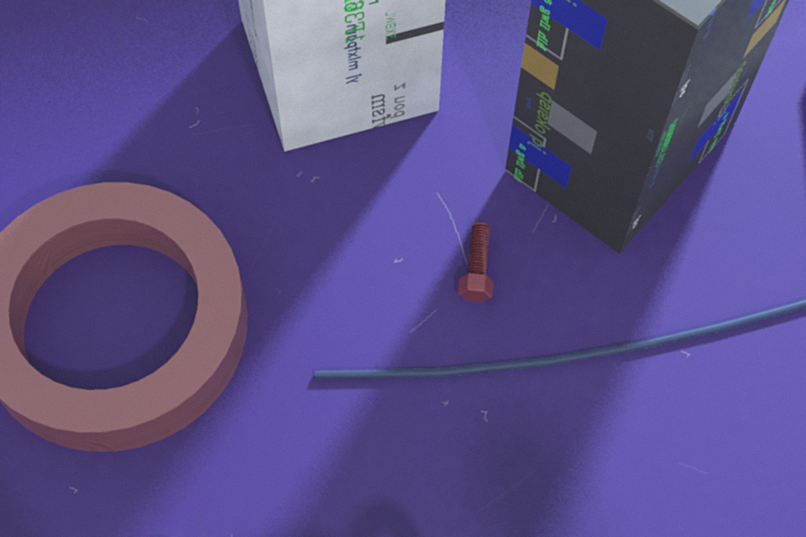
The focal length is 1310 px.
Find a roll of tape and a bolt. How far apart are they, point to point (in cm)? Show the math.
Roll of tape: pixel (159, 393), depth ≈ 51.0 cm
Bolt: pixel (476, 274), depth ≈ 54.6 cm
Offset in the image plane ≈ 13.4 cm
Depth offset = 54.6 - 51.0 = 3.6 cm
Straight-line distance = √(offset in the image plane² + depth offset²) = √(13.4² + 3.6²) = 13.9 cm
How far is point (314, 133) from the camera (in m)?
0.580
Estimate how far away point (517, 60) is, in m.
0.609
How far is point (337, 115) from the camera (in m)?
0.573
